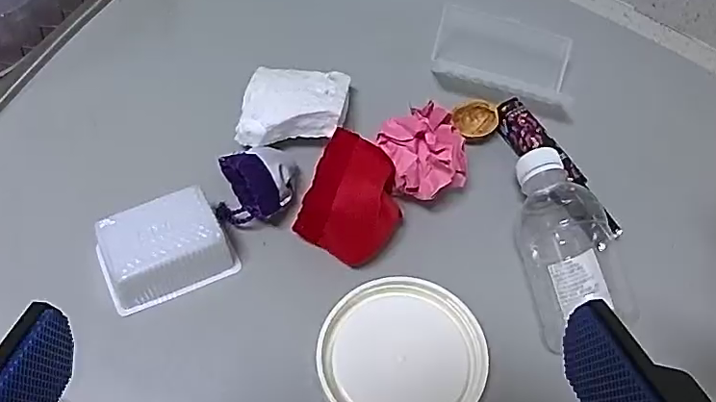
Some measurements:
> To make the purple pouch bump the nutshell by a sideways shove, should the shove go rightward or leftward, as the camera sees it?
1. rightward
2. leftward
1
> Does moving the nutshell to the image centre require increasing its x-coordinate?
1. yes
2. no
2
> When the wrist drifts left in the image from above the white tissue, is it going away from or toward the round white lid?
1. away from
2. toward
1
> Imagine showing someone this image flipped left-to-right; which object would they see farther left, the round white lid or the white tissue?
1. the white tissue
2. the round white lid
2
